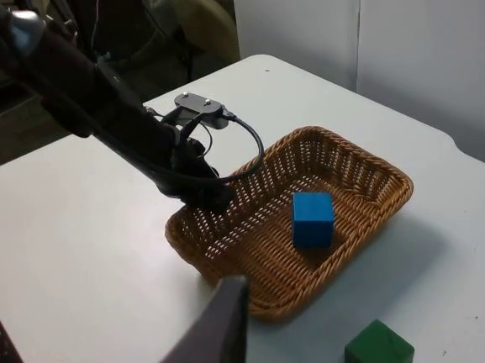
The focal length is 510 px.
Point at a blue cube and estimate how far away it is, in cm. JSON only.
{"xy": [313, 219], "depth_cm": 63.7}
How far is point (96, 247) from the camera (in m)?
0.71
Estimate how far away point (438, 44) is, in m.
0.86
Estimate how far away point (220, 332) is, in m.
0.09
